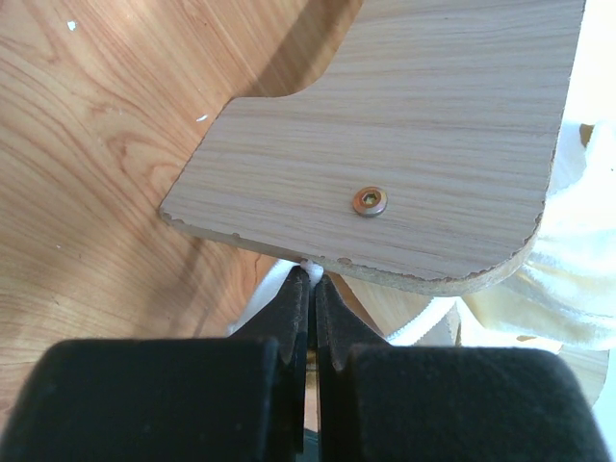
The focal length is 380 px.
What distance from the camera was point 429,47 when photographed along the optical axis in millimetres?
162

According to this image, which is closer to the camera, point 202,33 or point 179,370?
point 179,370

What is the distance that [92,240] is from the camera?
5.81 inches

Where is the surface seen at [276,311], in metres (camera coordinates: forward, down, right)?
(0.101, 0.021, -0.010)

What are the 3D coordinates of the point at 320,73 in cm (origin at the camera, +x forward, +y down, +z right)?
(26.6, -11.4, 0.4)

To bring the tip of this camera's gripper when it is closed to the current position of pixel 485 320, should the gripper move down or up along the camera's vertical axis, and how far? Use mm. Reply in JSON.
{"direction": "down", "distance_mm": 31}

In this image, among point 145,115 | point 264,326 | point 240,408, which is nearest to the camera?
point 240,408

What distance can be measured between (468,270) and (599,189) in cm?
7.8

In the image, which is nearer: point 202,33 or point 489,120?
point 489,120

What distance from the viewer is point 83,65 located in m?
0.133

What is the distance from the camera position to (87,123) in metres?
0.138

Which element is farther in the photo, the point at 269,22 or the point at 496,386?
the point at 269,22

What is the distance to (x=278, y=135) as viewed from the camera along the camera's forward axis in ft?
0.557

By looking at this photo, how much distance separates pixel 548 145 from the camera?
11.8 centimetres

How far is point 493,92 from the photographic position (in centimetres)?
13.7

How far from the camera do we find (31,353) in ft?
0.443

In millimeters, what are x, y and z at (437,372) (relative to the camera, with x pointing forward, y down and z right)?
(33, 12, 11)

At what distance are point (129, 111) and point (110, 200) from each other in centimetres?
3.7

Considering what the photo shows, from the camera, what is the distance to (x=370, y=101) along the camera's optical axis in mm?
159

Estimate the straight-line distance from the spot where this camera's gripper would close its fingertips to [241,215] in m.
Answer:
0.039

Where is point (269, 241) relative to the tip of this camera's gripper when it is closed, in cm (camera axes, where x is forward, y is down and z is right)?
(-0.9, -1.6, -1.6)

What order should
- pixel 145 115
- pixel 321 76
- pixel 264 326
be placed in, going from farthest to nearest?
1. pixel 321 76
2. pixel 145 115
3. pixel 264 326

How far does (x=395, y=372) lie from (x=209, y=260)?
18.3 centimetres

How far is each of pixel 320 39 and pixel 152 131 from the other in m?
0.153

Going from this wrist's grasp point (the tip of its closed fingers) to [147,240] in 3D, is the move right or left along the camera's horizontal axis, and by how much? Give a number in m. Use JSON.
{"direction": "left", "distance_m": 0.074}

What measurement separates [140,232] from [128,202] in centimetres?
1.4

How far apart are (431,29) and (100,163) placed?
15.2 cm
